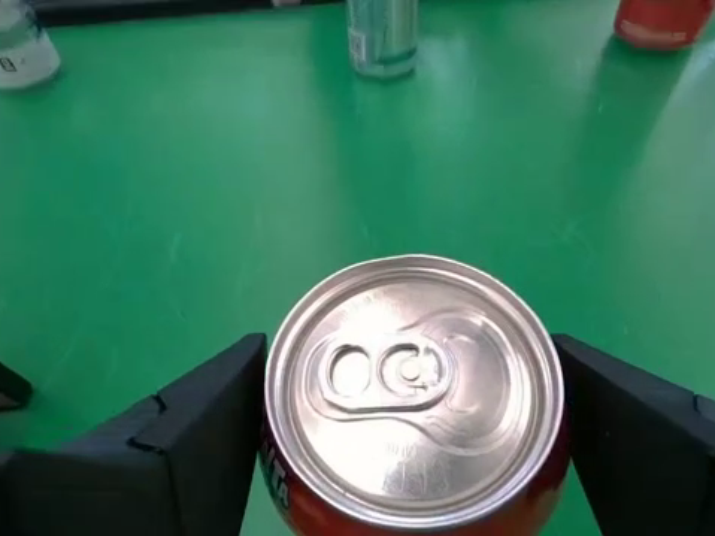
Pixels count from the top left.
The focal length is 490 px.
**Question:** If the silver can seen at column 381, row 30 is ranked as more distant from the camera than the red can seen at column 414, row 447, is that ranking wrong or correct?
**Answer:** correct

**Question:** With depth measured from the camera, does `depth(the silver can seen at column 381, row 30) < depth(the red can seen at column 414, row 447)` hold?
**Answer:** no

